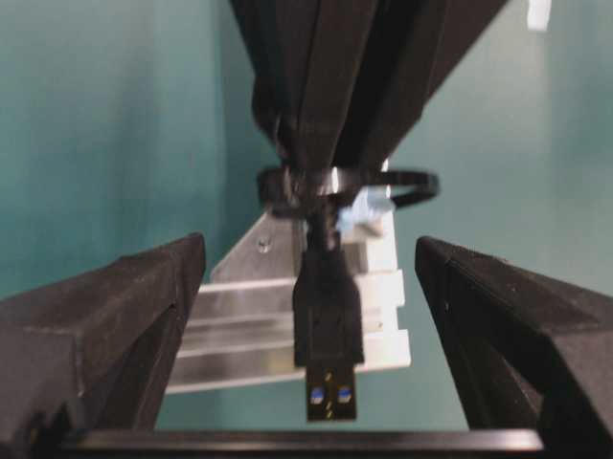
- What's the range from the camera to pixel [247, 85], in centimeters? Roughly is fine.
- 22cm
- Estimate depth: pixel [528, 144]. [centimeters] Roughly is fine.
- 24cm
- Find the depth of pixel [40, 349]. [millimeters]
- 89mm
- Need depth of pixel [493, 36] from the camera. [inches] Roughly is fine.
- 10in
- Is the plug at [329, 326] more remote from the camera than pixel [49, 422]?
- Yes
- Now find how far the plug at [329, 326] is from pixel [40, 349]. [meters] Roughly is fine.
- 0.07m
